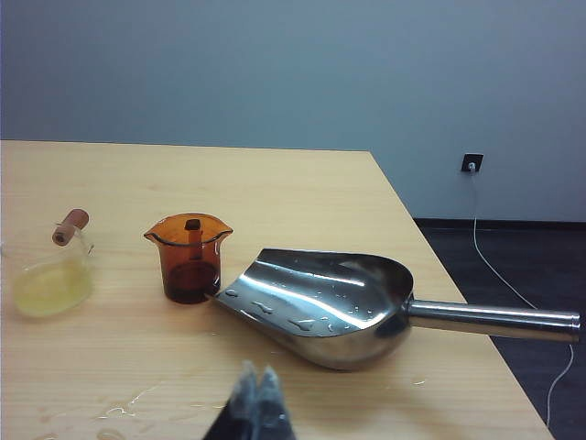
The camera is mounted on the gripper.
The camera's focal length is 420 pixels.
How far away from the viewer does the spot at pixel [238, 354] sit? Reply in plain English.
It's about 31.4 cm away.

Give the pixel coordinates of the steel scoop.
[320, 304]

